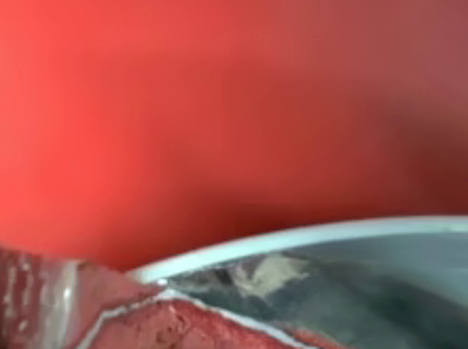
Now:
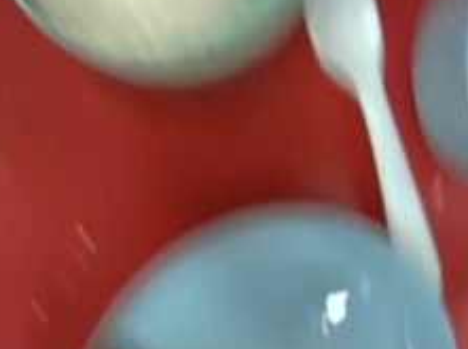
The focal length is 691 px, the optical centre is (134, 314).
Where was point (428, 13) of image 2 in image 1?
out of view
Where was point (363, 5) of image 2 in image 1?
out of view
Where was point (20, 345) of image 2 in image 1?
out of view
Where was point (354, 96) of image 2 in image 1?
out of view
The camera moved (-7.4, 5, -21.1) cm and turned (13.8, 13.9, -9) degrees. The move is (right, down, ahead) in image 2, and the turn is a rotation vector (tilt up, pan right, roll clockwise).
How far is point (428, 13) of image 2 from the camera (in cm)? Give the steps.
In image 1: out of view, so can't triangulate
Depth by eye ≈ 28.9 cm
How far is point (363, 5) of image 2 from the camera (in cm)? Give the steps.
In image 1: out of view, so can't triangulate
Depth by eye ≈ 27.5 cm
